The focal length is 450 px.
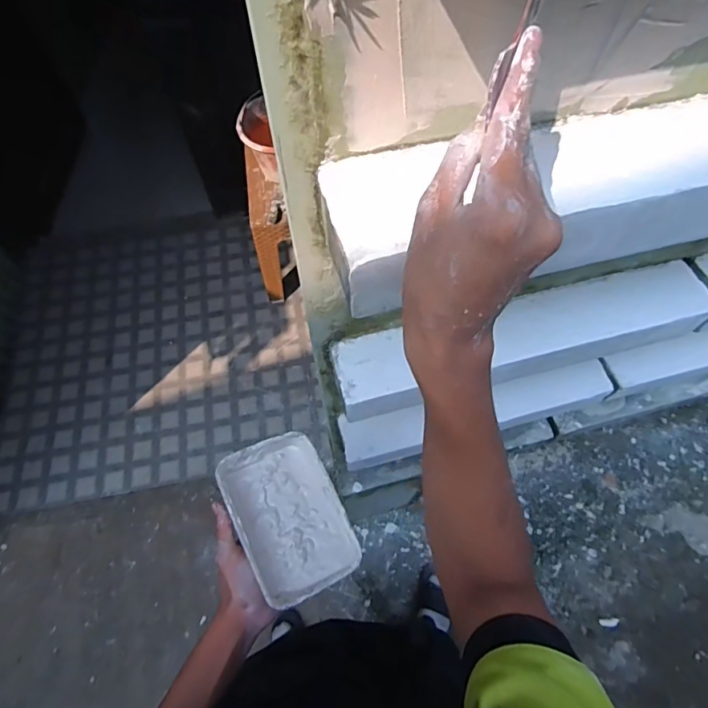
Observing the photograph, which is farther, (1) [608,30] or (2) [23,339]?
(2) [23,339]

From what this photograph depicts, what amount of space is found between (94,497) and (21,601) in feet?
1.129

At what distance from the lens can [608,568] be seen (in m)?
1.458

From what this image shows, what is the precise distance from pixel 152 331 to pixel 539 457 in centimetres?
163.0

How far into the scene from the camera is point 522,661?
292mm

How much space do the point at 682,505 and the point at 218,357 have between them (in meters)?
1.811

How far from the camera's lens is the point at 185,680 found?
0.440m

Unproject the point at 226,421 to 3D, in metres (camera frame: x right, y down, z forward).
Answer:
(-0.487, 0.260, 1.714)

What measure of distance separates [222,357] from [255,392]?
0.737 ft

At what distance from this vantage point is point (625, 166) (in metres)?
0.349

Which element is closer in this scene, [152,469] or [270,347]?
[152,469]

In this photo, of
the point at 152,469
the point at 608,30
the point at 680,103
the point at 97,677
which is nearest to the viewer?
the point at 608,30

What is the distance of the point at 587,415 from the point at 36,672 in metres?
1.719

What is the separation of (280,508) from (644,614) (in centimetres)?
145.4

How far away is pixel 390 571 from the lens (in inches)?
56.49

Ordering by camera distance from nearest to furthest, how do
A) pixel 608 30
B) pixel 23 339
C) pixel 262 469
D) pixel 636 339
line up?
pixel 608 30 < pixel 262 469 < pixel 636 339 < pixel 23 339

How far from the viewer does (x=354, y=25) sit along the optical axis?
26.3cm

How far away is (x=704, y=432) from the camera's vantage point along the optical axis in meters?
1.675

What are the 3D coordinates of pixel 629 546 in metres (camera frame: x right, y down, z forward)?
(0.927, 0.646, 1.505)

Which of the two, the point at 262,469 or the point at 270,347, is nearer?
the point at 262,469

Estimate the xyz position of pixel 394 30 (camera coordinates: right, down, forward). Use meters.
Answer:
(0.025, -0.197, 0.273)

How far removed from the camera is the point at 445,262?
225 mm

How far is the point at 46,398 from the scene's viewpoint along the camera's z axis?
171.6 centimetres
